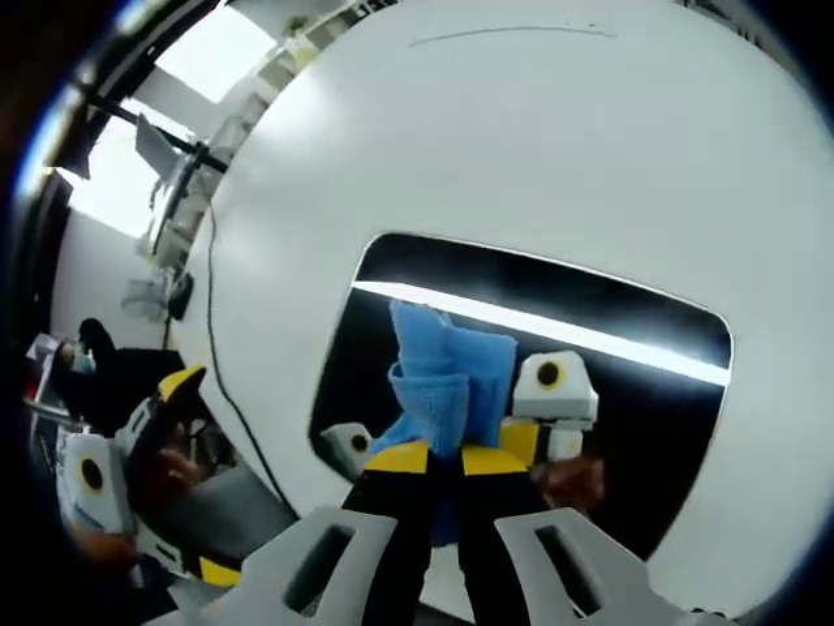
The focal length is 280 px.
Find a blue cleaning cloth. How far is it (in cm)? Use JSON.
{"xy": [450, 377], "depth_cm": 9.8}
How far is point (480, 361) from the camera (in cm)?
10.5
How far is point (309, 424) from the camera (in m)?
0.176
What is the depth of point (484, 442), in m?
0.104
